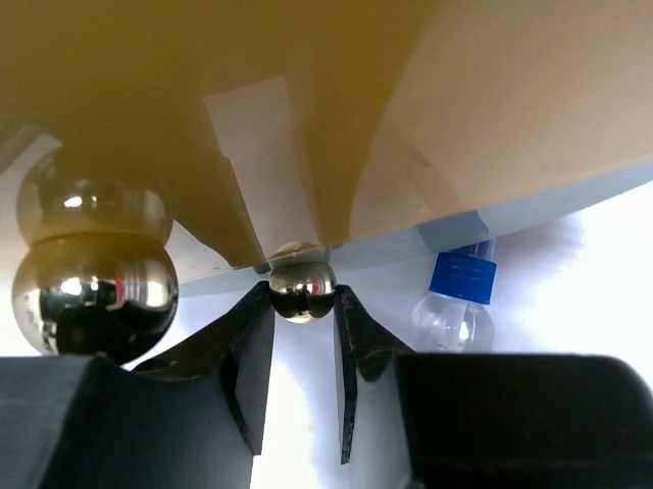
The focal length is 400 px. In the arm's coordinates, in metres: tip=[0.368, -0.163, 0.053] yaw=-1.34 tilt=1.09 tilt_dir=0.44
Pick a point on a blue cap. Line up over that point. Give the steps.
Blue cap: at (463, 277)
Where the gripper would land: (304, 293)
Gap right in the image ≈ 0.056 m
Gap up in the image ≈ 0.005 m
Image right, in the arm's axes = (cos(yaw), sin(yaw)) = (cos(-1.34), sin(-1.34)) = (0.229, -0.973)
Image up, in the arm's axes = (-sin(yaw), cos(yaw)) = (0.973, 0.229)
Move = gap right × image right + gap up × image up = 0.056 × (0.229, -0.973) + 0.005 × (0.973, 0.229) = (0.018, -0.053) m
New position = tip + move = (0.368, -0.163) + (0.018, -0.053) = (0.386, -0.216) m
Distance to move = √(0.018² + (-0.053)²) = 0.056 m
Lined up before moving (within 0.02 m)? 0.056 ≥ 0.02, so no
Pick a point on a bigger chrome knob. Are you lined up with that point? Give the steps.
Bigger chrome knob: at (92, 295)
Where the gripper would land: (304, 293)
Gap right in the image ≈ -0.004 m
Gap up in the image ≈ -0.005 m
Image right, in the arm's axes = (cos(yaw), sin(yaw)) = (cos(-1.34), sin(-1.34)) = (0.229, -0.973)
Image up, in the arm's axes = (-sin(yaw), cos(yaw)) = (0.973, 0.229)
Move = gap right × image right + gap up × image up = -0.004 × (0.229, -0.973) + (-0.005) × (0.973, 0.229) = (-0.006, 0.003) m
New position = tip + move = (0.368, -0.163) + (-0.006, 0.003) = (0.362, -0.160) m
Distance to move = √((-0.006)² + 0.003²) = 0.007 m
Lined up (within 0.02 m)? 0.007 < 0.02, so yes
